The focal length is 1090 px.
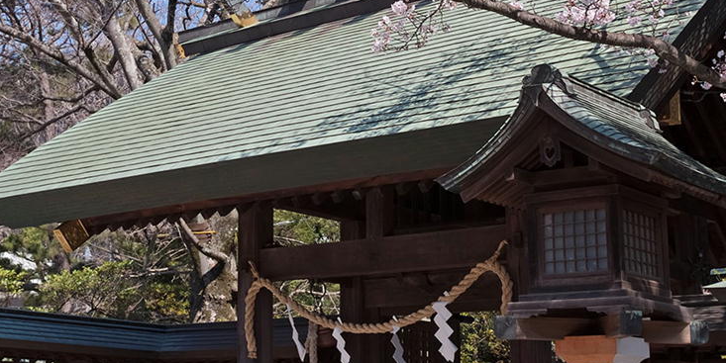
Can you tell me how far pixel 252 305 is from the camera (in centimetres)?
944

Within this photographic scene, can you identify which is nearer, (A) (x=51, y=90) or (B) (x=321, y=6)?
(B) (x=321, y=6)

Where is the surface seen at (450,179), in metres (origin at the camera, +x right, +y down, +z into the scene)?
(0.53, -0.01, 6.62)

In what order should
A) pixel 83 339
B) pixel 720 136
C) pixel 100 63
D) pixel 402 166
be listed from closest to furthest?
pixel 402 166, pixel 720 136, pixel 83 339, pixel 100 63

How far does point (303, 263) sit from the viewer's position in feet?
30.1

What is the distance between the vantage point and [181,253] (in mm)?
19285

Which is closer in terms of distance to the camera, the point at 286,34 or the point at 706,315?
the point at 706,315

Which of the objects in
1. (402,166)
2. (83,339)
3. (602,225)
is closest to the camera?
(602,225)

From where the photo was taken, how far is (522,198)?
6916 mm

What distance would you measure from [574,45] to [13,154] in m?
13.4

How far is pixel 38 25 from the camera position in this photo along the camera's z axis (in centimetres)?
1867

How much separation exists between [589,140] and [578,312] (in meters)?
1.17

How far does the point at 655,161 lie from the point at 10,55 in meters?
16.7

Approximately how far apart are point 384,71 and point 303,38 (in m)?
2.47

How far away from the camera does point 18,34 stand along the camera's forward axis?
17.3 m

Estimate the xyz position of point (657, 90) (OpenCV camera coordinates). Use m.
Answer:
(2.05, -0.63, 7.47)

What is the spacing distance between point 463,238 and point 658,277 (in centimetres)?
183

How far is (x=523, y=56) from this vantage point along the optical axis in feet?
27.3

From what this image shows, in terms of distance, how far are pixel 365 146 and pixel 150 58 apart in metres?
14.9

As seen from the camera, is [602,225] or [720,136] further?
[720,136]

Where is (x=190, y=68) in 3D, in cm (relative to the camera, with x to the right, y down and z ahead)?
(-187, -123, 1190)

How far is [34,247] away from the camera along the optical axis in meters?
20.4

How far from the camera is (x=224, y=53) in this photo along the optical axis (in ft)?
39.8
